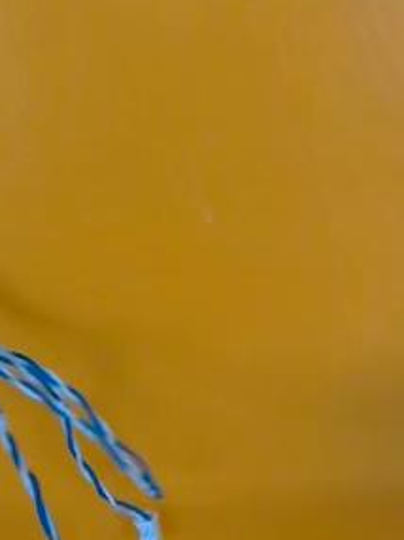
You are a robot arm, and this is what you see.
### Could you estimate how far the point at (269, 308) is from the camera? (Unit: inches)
7.5 in.

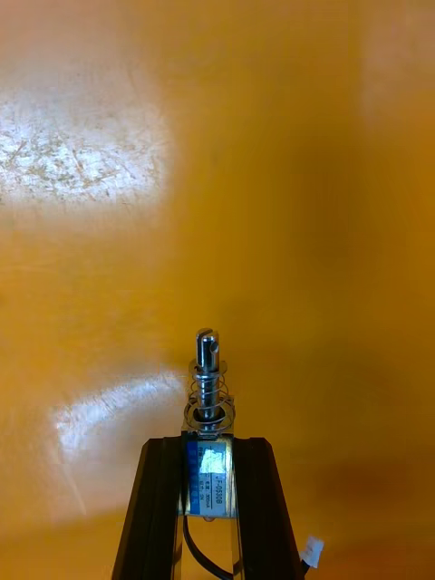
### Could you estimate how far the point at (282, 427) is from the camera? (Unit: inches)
5.4 in.

